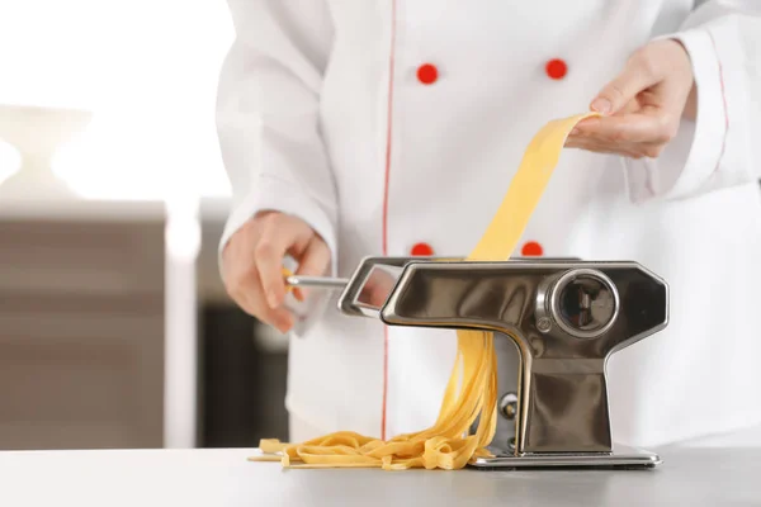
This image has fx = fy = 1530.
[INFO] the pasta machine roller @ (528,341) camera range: 3.3ft.
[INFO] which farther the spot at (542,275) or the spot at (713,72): The spot at (713,72).
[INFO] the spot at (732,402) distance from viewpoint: 4.3ft.
